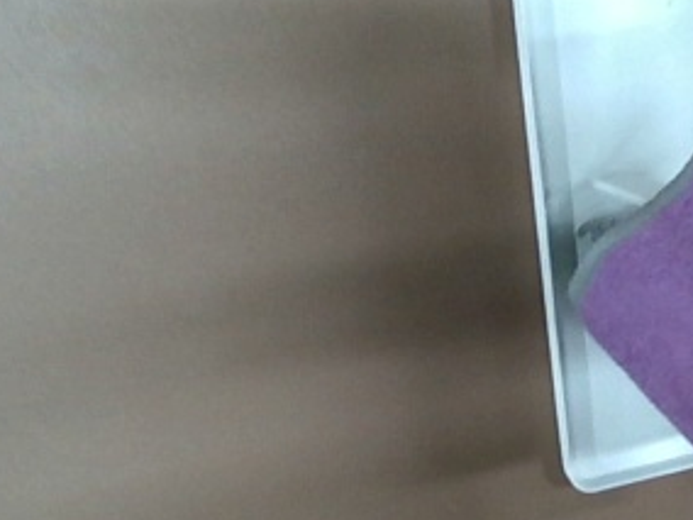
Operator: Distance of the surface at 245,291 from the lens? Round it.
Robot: 33 cm
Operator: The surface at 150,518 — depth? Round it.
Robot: 35 cm
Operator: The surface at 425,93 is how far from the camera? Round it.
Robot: 33 cm
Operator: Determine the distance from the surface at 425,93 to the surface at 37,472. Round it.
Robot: 18 cm
